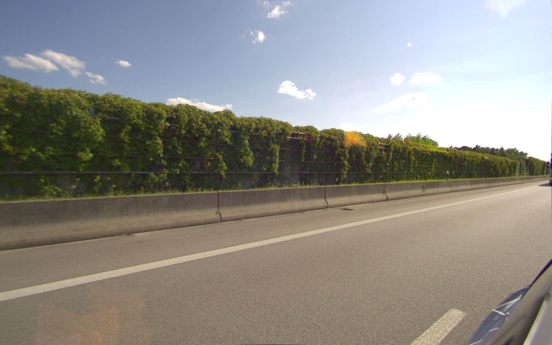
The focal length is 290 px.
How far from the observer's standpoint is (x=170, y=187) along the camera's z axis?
31.2 ft

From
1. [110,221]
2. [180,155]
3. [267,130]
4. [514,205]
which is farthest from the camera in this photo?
[514,205]

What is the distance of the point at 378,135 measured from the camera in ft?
59.3

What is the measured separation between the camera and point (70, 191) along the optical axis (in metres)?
7.65

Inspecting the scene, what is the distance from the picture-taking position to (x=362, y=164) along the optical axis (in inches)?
657

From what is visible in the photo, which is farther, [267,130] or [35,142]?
[267,130]

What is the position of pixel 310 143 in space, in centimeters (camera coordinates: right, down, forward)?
(180, -120, 1358)

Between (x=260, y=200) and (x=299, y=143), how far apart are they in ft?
15.3

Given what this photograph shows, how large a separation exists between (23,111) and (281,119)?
28.5 feet

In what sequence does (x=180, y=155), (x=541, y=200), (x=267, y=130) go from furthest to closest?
(x=541, y=200) → (x=267, y=130) → (x=180, y=155)

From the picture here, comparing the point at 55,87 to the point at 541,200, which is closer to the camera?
the point at 55,87

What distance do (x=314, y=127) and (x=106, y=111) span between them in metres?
8.84

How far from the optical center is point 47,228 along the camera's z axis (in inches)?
229

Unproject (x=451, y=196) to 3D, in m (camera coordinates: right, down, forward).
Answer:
(10.81, 1.58, 17.23)

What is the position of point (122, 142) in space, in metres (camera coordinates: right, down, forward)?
(-4.47, -0.78, 8.51)

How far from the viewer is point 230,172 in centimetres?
1075

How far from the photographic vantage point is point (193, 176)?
10.1 metres

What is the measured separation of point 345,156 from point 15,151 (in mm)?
13093

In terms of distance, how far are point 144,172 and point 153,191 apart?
65 centimetres

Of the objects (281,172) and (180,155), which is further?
(281,172)

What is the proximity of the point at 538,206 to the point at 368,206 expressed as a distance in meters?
7.44

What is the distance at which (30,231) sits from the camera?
5642mm

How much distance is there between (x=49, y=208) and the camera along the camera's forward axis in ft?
19.3
